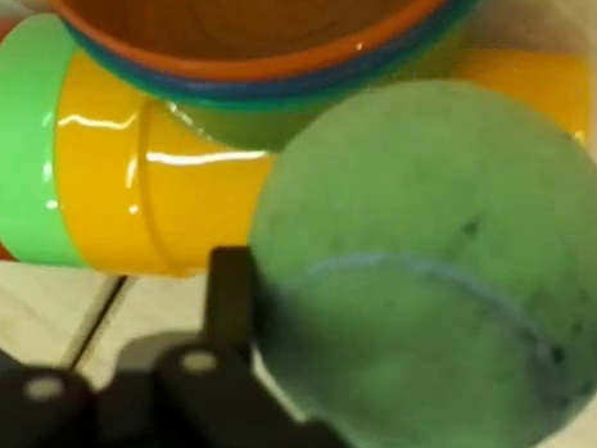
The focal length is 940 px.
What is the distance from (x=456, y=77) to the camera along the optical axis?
27.8cm

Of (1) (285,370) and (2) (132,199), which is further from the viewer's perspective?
(2) (132,199)

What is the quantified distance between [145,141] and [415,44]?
0.327 ft

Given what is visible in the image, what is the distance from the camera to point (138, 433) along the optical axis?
11.3cm

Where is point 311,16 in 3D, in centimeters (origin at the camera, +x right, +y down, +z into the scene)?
(0.3, -5.1, 22.9)

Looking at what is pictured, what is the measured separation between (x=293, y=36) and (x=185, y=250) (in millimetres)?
94

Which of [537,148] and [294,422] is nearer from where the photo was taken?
[294,422]

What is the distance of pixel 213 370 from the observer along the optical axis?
0.118m

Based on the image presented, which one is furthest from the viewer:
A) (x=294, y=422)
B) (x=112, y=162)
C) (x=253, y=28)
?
(x=112, y=162)

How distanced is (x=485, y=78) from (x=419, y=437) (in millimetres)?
162

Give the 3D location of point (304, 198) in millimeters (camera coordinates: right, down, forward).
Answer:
(1, -4, 139)

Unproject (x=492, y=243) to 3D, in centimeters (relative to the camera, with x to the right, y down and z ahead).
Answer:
(2.6, 0.3, 12.8)

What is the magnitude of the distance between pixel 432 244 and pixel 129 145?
0.550 ft

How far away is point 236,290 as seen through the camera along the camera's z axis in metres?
0.142

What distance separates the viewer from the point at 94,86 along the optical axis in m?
0.282

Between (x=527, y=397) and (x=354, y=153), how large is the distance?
4.2cm

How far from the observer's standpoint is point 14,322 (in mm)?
474

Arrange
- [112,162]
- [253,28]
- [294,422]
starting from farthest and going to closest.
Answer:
1. [112,162]
2. [253,28]
3. [294,422]

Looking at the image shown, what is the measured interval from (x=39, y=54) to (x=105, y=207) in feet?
0.171

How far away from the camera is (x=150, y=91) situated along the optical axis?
221 millimetres

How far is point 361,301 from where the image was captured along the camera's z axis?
0.132 metres

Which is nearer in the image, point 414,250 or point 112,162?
point 414,250

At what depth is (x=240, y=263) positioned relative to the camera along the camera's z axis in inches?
5.93
